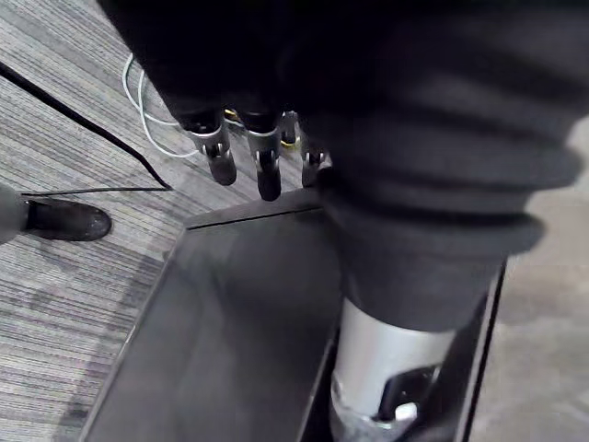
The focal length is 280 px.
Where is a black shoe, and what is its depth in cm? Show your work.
Location: (62, 220)
Edge pixels: (66, 240), (70, 202)
Size in pixels = √((70 − 66)² + (240 − 202)²) = 38 px
True size ≈ 6.8 cm
Distance from the camera = focal length × true size ÷ size in pixels = 280 × 6.8 ÷ 38 = 50.1 cm
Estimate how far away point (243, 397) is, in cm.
12.4
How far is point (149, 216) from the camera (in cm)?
55.7
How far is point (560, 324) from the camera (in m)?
0.140
